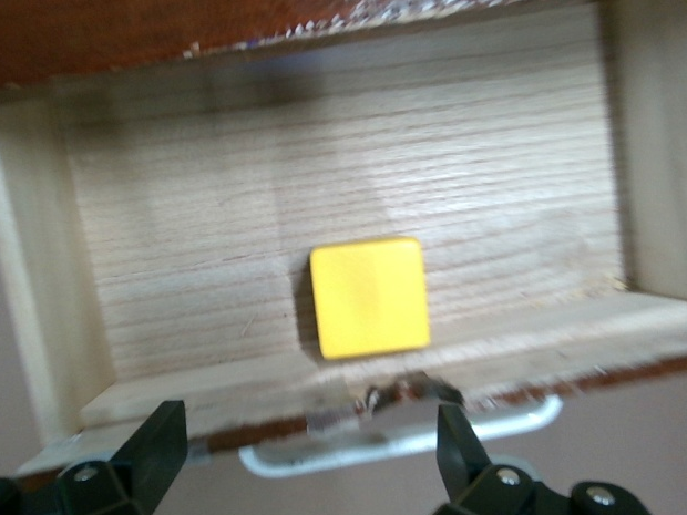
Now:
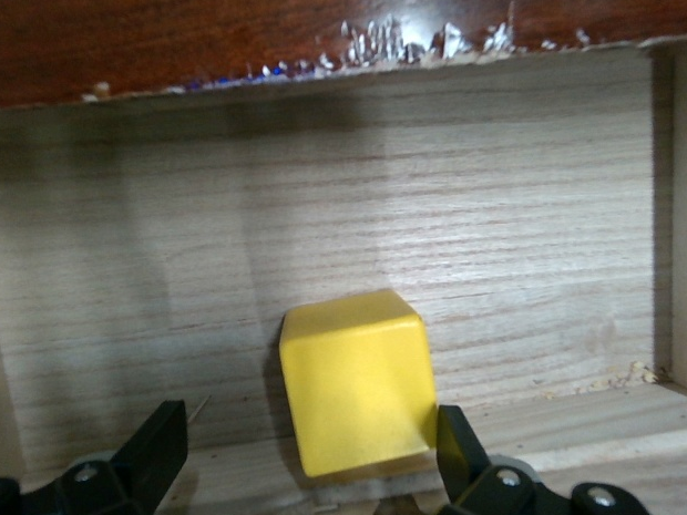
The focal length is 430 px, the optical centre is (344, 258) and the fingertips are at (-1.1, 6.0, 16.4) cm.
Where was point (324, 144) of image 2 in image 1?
[337, 107]
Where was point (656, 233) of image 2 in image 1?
[614, 164]
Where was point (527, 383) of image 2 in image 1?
[516, 295]
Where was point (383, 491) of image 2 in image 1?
[399, 367]
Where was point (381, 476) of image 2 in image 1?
[396, 357]
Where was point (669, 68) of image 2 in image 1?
[609, 30]
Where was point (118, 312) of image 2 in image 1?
[182, 248]
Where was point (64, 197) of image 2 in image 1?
[140, 159]
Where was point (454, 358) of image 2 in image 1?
[453, 275]
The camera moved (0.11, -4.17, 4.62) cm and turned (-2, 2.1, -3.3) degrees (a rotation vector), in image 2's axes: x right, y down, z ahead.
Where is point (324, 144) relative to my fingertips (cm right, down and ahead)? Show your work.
Same point in image 1: (337, 107)
Lens distortion: small
Corrected for the turn = (337, 107) rotated by (2, -2.1, 3.3) degrees = (330, 89)
Shift in y = 89 − 144 = -55 px
Pixels from centre = 89 − 258 = -169 px
Depth = (focal length × move down − pixels from centre × move ahead) / shift = (430 × (-4.17) − (-169) × 4.62) / (-55) = (-1793.1 − (-780.78)) / (-55) = -1012.32 / (-55) = 18.4 cm
Right of the camera = (x − centre x) × depth / focal length = (324 − 344) × 18.4 / 430 = -0.9 cm
Down from the camera = (y − centre y) × depth / focal length = (144 − 258) × 18.4 / 430 = -4.9 cm
Offset = (right, down, depth) − fingertips = (-0.9, -4.9, 18.4) − (-1.1, 6.0, 16.4) = (0.2, -10.9, 2.0) cm
Between the fingers? no
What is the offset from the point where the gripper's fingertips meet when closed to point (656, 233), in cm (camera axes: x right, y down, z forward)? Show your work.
Same point in image 1: (614, 164)
Lens distortion: small
Corrected for the turn = (614, 164) rotated by (2, -2.1, 3.3) degrees = (600, 166)
Shift in y = 166 − 233 = -67 px
Pixels from centre = 166 − 258 = -92 px
Depth = (focal length × move down − pixels from centre × move ahead) / shift = (430 × (-4.17) − (-92) × 4.62) / (-67) = (-1793.1 − (-425.04)) / (-67) = -1368.06 / (-67) = 20.4 cm
Right of the camera ≈ 15.0 cm
Down from the camera ≈ -1.2 cm
Offset = (right, down, depth) − fingertips = (15.0, -1.2, 20.4) − (-1.1, 6.0, 16.4) = (16.1, -7.2, 4.0) cm
Between the fingers? no
